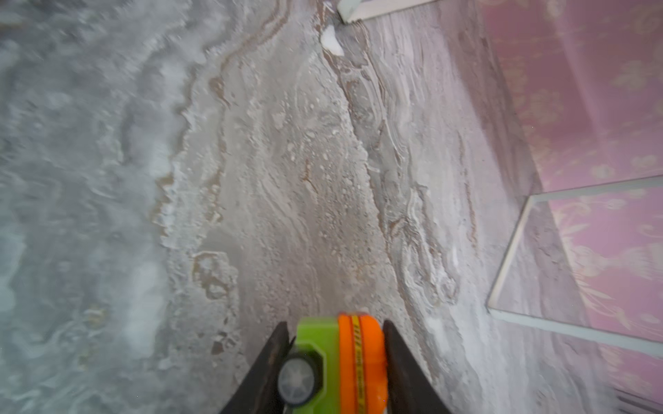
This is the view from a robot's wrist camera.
### Which sits further from the lens, point (342,32) or the orange-green truck seen at (344,358)?
point (342,32)

### Which sits further from the lens, point (467,27) or point (120,300)?
point (467,27)

### Which sits further from the lens, point (523,204) or point (457,182)?
point (523,204)

### Which sits further from the lens, point (147,39) or point (526,179)?
point (526,179)

### Measure how far point (523,204) and the orange-green truck seen at (344,358) are from each other.
approx. 36.8cm

